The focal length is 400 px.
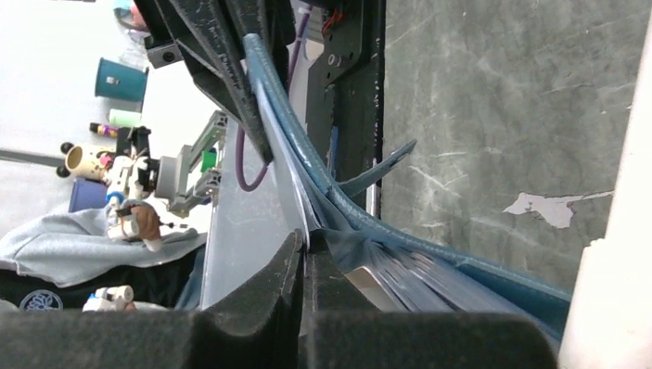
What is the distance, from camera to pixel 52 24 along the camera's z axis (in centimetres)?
242.9

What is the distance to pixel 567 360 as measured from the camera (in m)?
0.101

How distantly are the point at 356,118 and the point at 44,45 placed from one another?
2791 mm

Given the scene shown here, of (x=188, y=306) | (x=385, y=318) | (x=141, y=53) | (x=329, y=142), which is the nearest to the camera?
(x=385, y=318)

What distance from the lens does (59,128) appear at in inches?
93.58

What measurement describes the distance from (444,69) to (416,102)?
2.9 centimetres

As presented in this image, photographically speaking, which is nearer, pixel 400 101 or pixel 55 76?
pixel 400 101

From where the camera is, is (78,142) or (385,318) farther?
(78,142)

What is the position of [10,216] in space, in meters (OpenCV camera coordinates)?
(-1.784, 0.181, 2.234)

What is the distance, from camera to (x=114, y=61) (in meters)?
2.443

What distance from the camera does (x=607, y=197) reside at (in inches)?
6.13

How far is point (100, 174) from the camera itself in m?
2.260

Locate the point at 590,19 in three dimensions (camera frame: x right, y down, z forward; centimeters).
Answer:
(11.4, -7.1, 17.4)

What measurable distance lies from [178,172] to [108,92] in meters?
1.805

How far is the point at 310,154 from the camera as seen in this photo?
0.461ft

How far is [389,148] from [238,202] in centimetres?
37.0

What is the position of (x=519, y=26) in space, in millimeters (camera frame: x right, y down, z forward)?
(99, -81, 207)

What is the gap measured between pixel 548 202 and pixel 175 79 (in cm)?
253.7

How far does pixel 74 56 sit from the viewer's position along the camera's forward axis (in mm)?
2456

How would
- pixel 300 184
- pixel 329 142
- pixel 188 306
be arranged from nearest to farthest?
pixel 300 184 → pixel 329 142 → pixel 188 306

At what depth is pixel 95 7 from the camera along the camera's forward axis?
2.552m

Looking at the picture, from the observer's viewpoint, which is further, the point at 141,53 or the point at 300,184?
the point at 141,53

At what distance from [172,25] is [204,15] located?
0.042 metres
